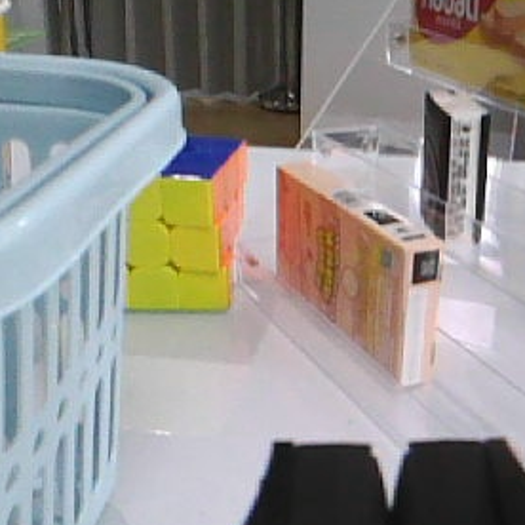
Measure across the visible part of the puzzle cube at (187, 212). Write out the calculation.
Actual span: about 11.3 cm
Opposite edges: (180, 311), (193, 137)
Span in the image = sqrt((193 - 180)^2 + (311 - 137)^2) = 174 px
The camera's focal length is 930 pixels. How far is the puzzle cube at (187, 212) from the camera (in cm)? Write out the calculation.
Depth = focal length * actual span / span in the image = 930 * 11.3 / 174 = 60.4 cm
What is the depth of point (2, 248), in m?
0.209
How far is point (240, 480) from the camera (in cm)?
43.3
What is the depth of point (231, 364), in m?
0.530
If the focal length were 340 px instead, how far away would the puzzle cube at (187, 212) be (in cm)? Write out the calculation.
Depth = focal length * actual span / span in the image = 340 * 11.3 / 174 = 22.1 cm
